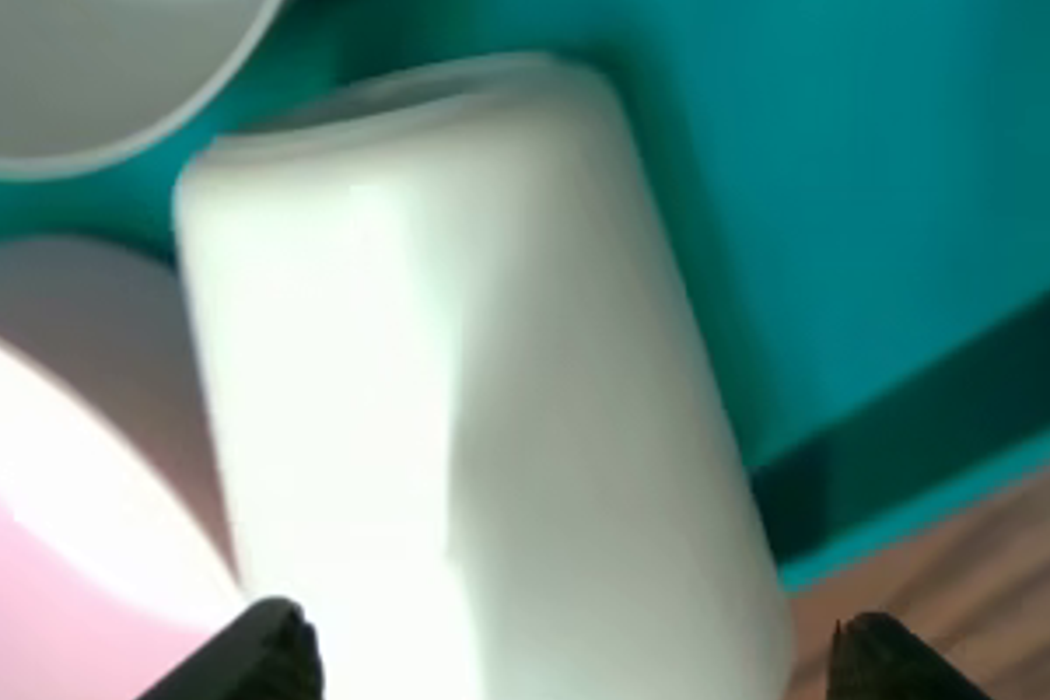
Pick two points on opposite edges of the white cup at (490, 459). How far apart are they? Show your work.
True span ≈ 6.4 cm
Edges: (231, 538), (716, 391)
Apparent span = √((716 - 231)² + (538 - 391)²) = 507 px
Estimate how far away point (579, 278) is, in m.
0.130
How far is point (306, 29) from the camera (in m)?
0.179
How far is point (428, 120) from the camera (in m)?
0.125
